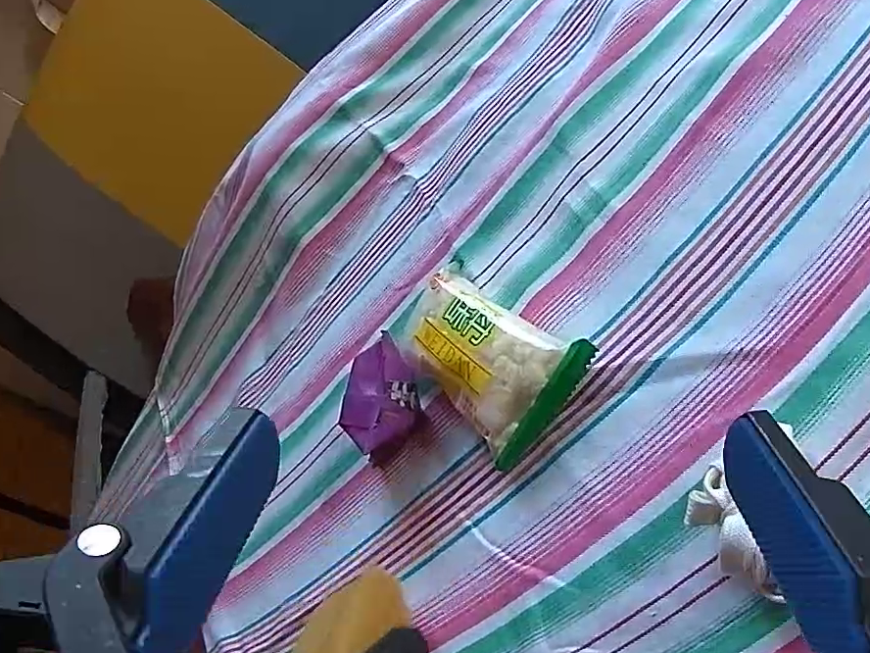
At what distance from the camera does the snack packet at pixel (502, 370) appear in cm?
approx. 23.8 cm

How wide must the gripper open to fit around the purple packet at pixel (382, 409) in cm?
approx. 4.3 cm

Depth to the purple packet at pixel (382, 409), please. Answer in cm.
approx. 25.6 cm

